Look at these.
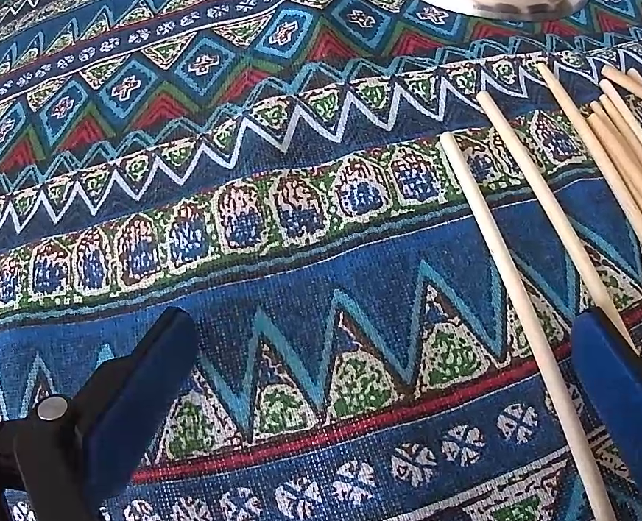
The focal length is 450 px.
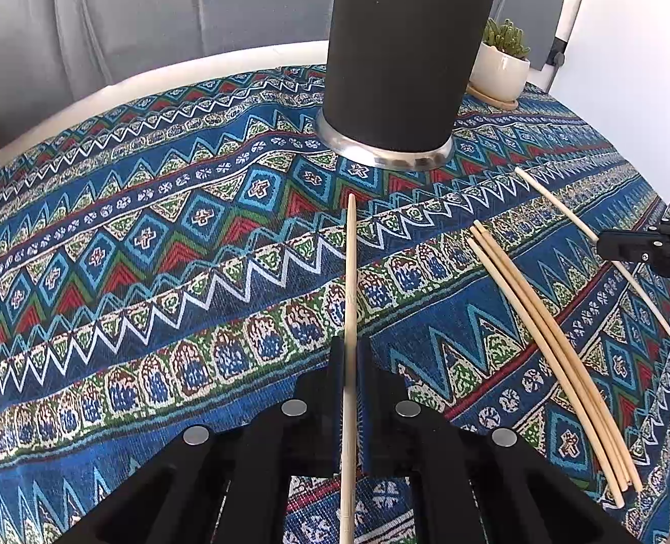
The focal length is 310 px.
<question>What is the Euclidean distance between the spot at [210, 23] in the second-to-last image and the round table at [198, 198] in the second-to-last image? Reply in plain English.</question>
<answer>Around 105 mm.</answer>
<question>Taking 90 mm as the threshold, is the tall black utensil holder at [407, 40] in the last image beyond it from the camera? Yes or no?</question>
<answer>Yes</answer>
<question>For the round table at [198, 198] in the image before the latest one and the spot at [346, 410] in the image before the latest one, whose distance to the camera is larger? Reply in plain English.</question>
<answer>The round table at [198, 198] in the image before the latest one is farther.</answer>
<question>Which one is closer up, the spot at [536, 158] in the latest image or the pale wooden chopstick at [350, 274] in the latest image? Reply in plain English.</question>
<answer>Going with the pale wooden chopstick at [350, 274] in the latest image.</answer>
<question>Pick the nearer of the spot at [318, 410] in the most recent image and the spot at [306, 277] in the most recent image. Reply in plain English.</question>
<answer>I'd say the spot at [318, 410] in the most recent image.</answer>
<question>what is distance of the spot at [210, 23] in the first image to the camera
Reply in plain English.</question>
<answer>Approximately 193 mm.</answer>
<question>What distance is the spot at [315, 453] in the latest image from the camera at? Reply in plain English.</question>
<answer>It's roughly 61 mm from the lens.</answer>
